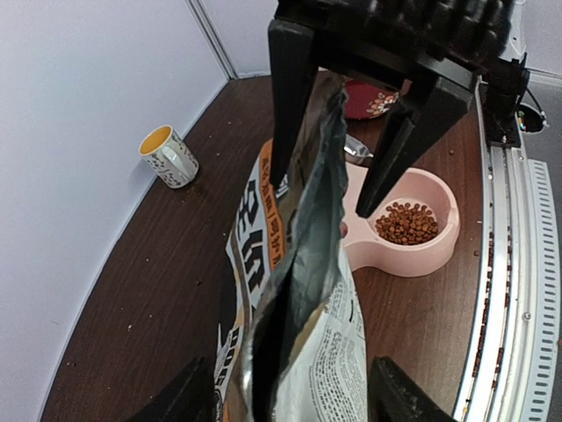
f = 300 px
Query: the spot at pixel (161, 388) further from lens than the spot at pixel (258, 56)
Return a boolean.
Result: False
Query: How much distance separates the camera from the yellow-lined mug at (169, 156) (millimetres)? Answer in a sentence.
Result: I'd estimate 539 millimeters.
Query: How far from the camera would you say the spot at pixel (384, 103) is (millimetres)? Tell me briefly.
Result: 567 millimeters or so.
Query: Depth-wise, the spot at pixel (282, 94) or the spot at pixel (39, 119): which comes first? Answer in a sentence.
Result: The spot at pixel (282, 94) is the nearer one.
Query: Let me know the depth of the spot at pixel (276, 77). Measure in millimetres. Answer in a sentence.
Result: The spot at pixel (276, 77) sits about 117 millimeters away.
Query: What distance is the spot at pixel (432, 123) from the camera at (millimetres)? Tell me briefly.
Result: Close to 115 millimeters.
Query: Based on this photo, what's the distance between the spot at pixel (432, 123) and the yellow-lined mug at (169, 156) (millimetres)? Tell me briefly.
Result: Somewhere around 524 millimeters.
